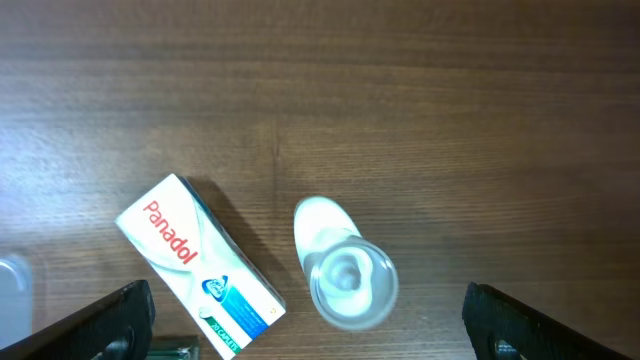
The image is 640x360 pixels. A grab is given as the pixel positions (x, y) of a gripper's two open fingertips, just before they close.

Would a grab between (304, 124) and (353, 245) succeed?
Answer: No

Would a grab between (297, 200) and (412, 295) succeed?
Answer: Yes

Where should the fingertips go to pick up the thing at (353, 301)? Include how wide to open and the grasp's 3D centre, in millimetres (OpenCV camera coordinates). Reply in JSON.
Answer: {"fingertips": [[293, 311], [383, 226]], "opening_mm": 52, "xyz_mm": [10, 38, 137]}

